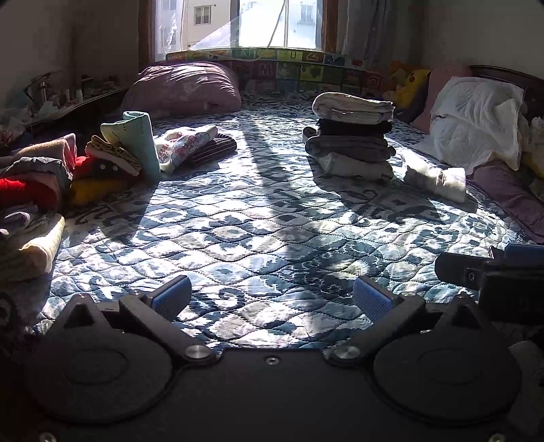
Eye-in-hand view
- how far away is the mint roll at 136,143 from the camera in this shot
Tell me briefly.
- About 0.559 m.
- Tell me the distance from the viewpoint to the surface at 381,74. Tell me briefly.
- The camera is 1.693 m from the surface at 381,74.
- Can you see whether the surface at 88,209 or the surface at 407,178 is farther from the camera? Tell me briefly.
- The surface at 407,178, I'd say.
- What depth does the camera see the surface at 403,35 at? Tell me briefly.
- It's roughly 1.477 m from the lens.
